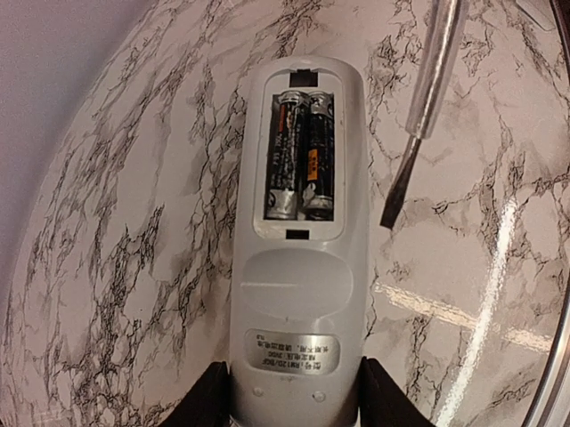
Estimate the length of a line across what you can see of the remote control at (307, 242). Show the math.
True span: about 4.2 cm
Opposite edges: (233, 239), (368, 245)
Span in pixels = sqrt((368 - 233)^2 + (245 - 239)^2) = 135 px
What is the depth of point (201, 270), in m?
0.262
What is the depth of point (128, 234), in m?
0.301
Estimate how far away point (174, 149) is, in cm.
31.4
